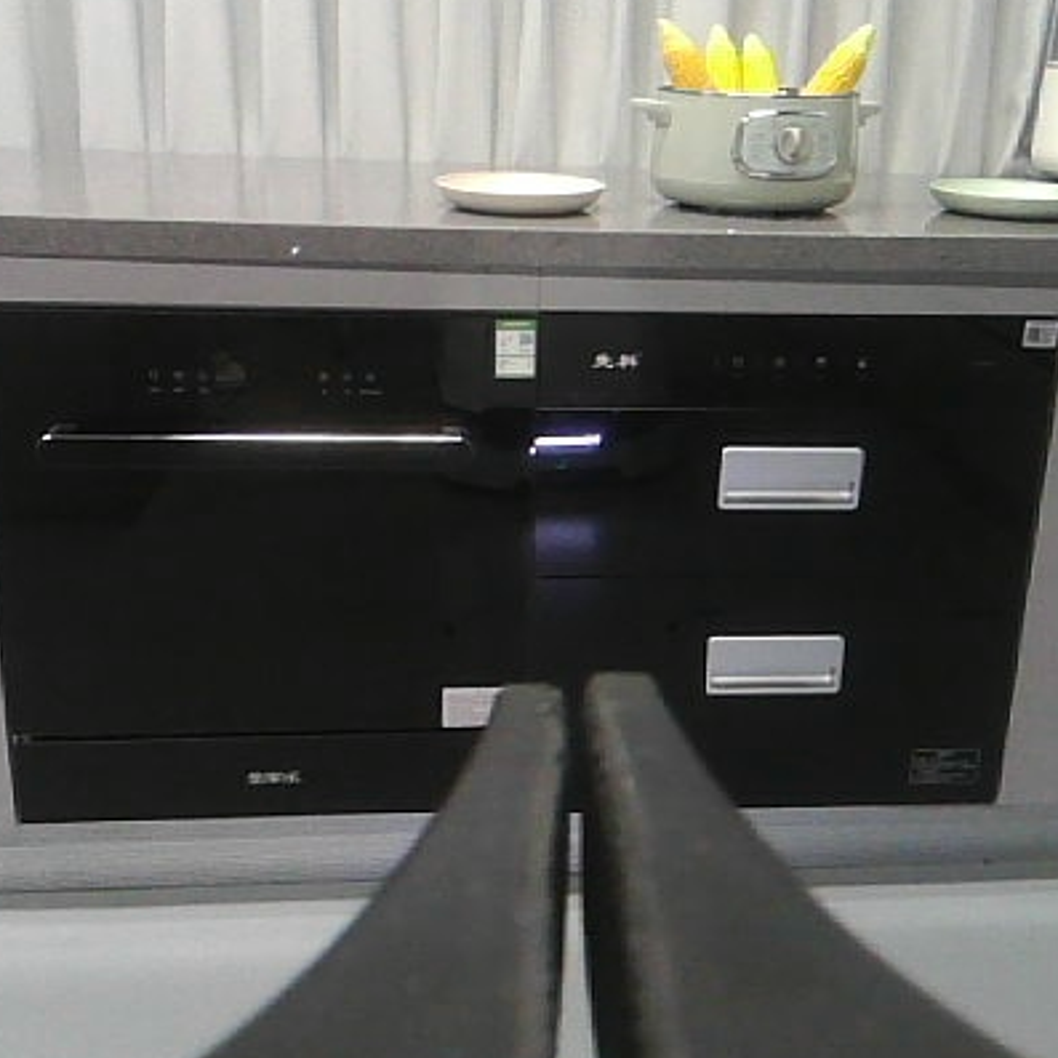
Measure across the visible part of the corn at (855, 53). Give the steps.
Physical span ≈ 9.5 cm
Edges: (823, 94), (875, 30)
Span in the image = √((875 - 823)² + (94 - 30)²) = 82 px
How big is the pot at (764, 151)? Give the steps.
Physical span ≈ 22.6 cm
Edges: (654, 147), (854, 155)
Span in the image = √((854 - 654)² + (155 - 147)²) = 200 px
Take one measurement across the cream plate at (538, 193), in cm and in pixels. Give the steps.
Physical span ≈ 17.5 cm
Edges: (443, 193), (600, 193)
Span in the image = 600 - 443 = 157 px
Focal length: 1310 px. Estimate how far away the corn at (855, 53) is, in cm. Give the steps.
Distance from the camera = focal length × physical span / span in the image = 1310 × 9.5 / 82 = 151.8 cm
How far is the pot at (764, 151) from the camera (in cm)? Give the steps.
Distance from the camera = focal length × physical span / span in the image = 1310 × 22.6 / 200 = 148.0 cm
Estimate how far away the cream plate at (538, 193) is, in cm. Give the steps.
Distance from the camera = focal length × physical span / span in the image = 1310 × 17.5 / 157 = 146.0 cm
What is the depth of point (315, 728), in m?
1.515
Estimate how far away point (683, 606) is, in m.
1.522
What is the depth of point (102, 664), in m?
1.457
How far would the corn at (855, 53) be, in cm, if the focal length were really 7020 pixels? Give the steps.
Distance from the camera = focal length × physical span / span in the image = 7020 × 9.5 / 82 = 813.3 cm
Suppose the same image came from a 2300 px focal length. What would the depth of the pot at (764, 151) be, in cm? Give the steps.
Distance from the camera = focal length × physical span / span in the image = 2300 × 22.6 / 200 = 259.9 cm
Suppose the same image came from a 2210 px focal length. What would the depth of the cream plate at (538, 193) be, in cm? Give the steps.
Distance from the camera = focal length × physical span / span in the image = 2210 × 17.5 / 157 = 246.3 cm
